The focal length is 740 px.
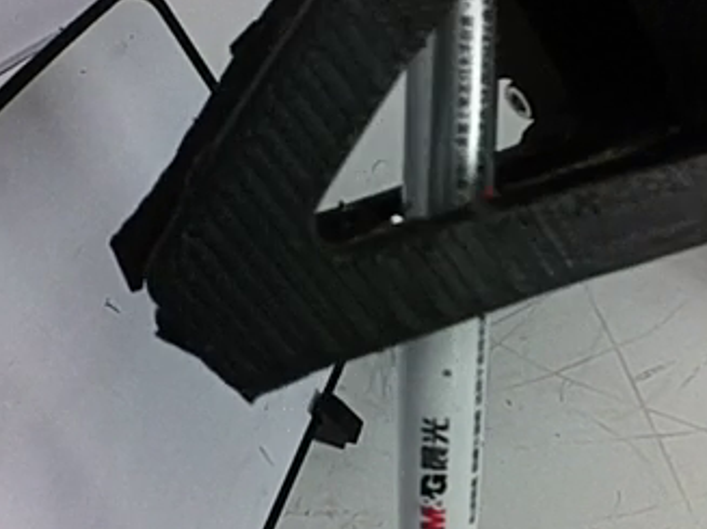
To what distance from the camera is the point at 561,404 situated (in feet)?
1.299

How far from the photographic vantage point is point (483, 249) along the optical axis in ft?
0.218

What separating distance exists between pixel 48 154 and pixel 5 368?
0.243ft

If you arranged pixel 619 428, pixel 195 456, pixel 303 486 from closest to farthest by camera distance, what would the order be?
pixel 195 456 → pixel 303 486 → pixel 619 428

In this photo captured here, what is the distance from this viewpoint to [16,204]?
0.230 metres

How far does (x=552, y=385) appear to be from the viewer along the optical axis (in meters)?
0.403

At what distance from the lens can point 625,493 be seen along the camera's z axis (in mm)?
361

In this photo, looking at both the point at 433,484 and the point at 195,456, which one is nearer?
the point at 433,484

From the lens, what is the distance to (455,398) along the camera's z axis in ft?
0.264

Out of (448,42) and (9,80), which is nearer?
(448,42)

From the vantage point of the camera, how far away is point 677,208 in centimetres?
6.7

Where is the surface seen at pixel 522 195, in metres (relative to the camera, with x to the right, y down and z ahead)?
(0.016, -0.007, 0.069)

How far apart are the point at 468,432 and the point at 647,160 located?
0.119ft

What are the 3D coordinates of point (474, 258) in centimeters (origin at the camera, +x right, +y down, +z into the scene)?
(1.1, -0.1, 6.7)

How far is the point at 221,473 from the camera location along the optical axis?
0.296 meters

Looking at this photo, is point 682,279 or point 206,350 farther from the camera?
point 682,279

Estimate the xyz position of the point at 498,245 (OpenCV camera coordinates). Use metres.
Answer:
(0.013, -0.002, 0.067)

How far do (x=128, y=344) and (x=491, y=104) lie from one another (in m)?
0.220

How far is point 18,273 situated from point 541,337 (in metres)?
0.299

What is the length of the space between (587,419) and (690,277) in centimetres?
14.5

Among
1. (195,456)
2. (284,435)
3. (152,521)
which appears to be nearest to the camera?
(152,521)

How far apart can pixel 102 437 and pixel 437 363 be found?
0.205m

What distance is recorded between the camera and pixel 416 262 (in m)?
0.066
